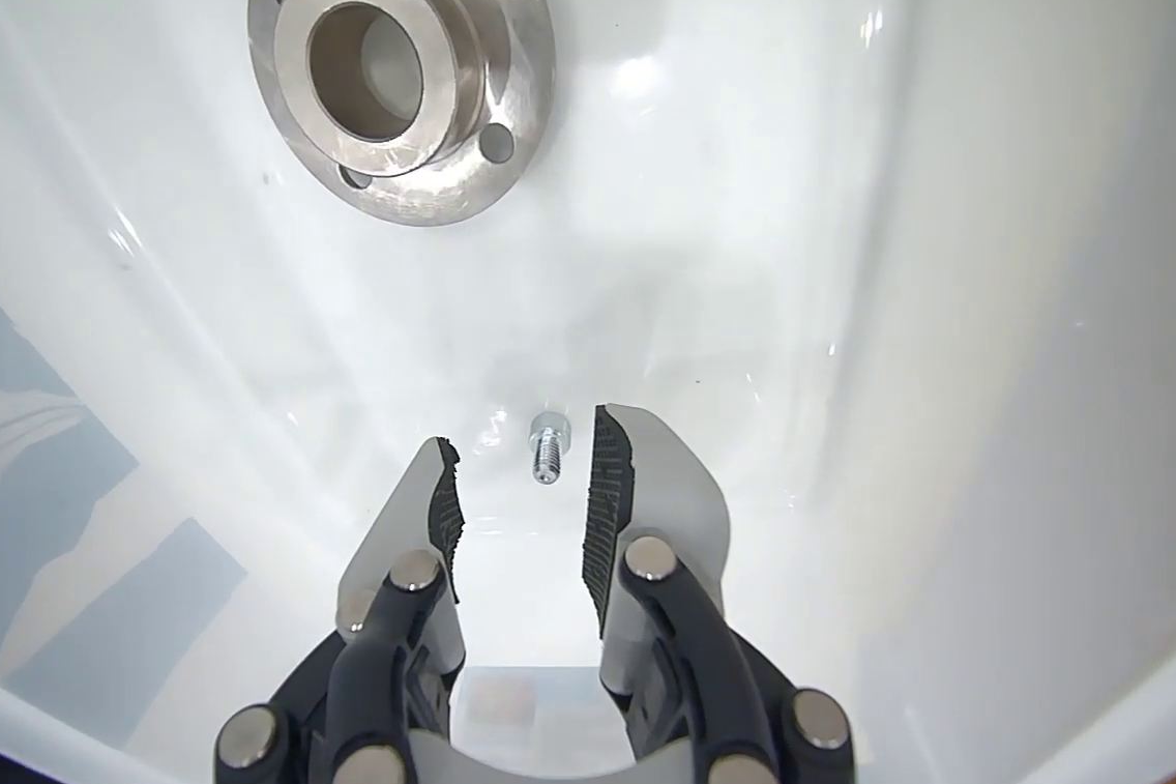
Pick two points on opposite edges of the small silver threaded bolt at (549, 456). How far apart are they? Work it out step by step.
Actual span ≈ 2.2 cm
Opposite edges: (549, 411), (549, 484)
Apparent span = 484 − 411 = 73 px
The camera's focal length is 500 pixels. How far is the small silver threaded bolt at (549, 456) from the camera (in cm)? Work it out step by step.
Distance from the camera = focal length × actual span ÷ apparent span = 500 × 2.2 ÷ 73 = 15.1 cm
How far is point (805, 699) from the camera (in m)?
0.070
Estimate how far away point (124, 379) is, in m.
0.152
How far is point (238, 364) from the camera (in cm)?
14.6
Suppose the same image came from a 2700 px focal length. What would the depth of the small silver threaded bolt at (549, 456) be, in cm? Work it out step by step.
Distance from the camera = focal length × actual span ÷ apparent span = 2700 × 2.2 ÷ 73 = 81.4 cm
